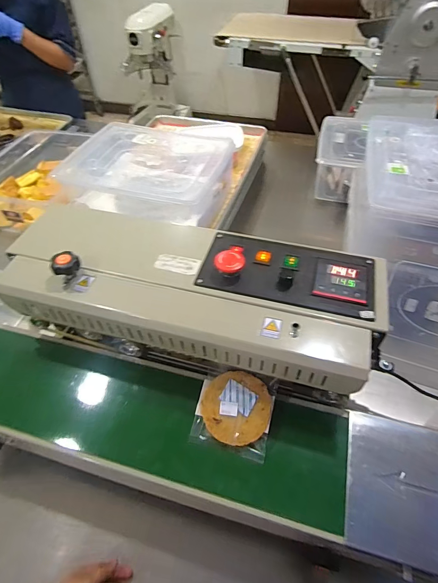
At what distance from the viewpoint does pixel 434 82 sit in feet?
5.390

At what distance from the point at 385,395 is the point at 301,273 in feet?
1.111

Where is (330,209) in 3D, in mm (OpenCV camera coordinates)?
(337, -248, 1056)

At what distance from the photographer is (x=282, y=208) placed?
42.74 inches

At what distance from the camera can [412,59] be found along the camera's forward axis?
5.175 feet

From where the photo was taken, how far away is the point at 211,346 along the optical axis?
443mm

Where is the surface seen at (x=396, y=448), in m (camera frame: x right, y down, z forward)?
(0.224, 0.198, 0.442)

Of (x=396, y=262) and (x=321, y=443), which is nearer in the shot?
(x=321, y=443)

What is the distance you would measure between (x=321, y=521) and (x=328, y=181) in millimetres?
877

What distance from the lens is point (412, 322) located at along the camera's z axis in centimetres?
62.9

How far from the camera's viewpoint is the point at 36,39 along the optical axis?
1267 mm

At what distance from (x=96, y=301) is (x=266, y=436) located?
0.926ft

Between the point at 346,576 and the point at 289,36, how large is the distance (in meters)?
2.376

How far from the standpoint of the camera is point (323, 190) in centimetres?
103.5

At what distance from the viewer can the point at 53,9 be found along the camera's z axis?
4.079 ft

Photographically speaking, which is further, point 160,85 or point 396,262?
point 160,85

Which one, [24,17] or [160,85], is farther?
[160,85]

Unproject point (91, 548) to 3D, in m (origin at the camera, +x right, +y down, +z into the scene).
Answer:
(-0.182, 0.366, 0.498)

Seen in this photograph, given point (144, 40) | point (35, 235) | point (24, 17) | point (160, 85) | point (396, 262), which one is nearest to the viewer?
point (35, 235)

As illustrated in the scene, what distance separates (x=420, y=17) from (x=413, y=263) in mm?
1483

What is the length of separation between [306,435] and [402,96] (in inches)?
72.17

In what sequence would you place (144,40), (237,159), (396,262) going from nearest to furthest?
(396,262) → (237,159) → (144,40)

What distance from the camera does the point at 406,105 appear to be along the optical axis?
5.643 feet
